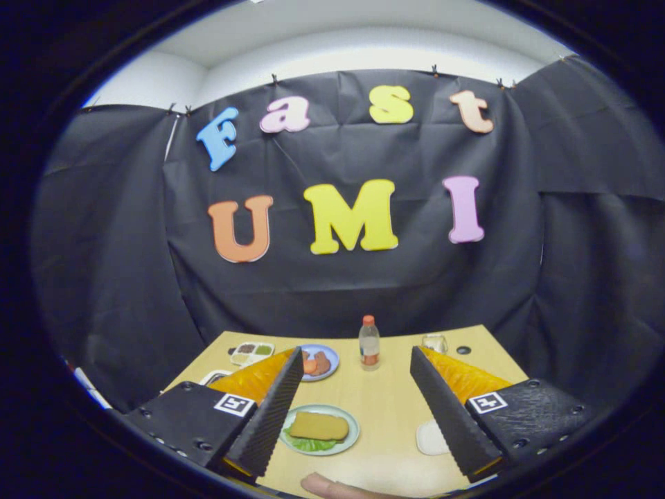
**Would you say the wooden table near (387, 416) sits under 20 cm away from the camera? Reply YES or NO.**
NO

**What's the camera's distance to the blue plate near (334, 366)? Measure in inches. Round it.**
25 in

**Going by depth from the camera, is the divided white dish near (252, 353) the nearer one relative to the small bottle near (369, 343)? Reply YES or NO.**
NO

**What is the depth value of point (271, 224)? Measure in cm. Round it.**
90 cm

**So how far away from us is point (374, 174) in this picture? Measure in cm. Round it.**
81 cm

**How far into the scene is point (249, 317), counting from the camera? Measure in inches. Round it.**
38 in

